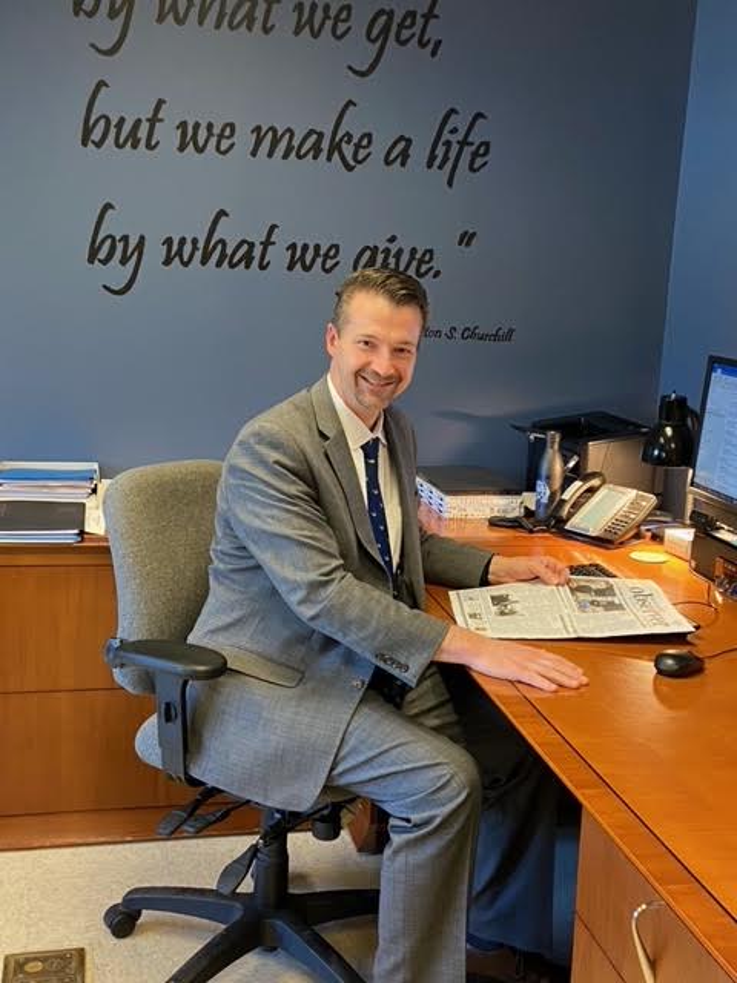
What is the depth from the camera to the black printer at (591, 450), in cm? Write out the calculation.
Edges: (514, 428), (648, 428)
Real size across the line of sight: about 35.1 cm
Size in pixels = 648 - 514 = 134 px
Focal length: about 1100 px
Depth = focal length * real size / size in pixels = 1100 * 35.1 / 134 = 288.1 cm
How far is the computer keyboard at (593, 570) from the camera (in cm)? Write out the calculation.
Edges: (569, 571), (615, 573)
Real size across the line of sight: about 9.8 cm
Size in pixels = sqrt((615 - 569)^2 + (573 - 571)^2) = 46 px
Depth = focal length * real size / size in pixels = 1100 * 9.8 / 46 = 234.3 cm
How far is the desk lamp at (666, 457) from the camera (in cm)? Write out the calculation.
Edges: (678, 394), (662, 514)
Real size across the line of sight: about 28.6 cm
Size in pixels = sqrt((678 - 662)^2 + (514 - 394)^2) = 121 px
Depth = focal length * real size / size in pixels = 1100 * 28.6 / 121 = 260.0 cm
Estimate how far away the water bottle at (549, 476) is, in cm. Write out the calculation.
Edges: (558, 433), (542, 522)
Real size across the line of sight: about 22.5 cm
Size in pixels = sqrt((558 - 542)^2 + (522 - 433)^2) = 90 px
Depth = focal length * real size / size in pixels = 1100 * 22.5 / 90 = 275.0 cm
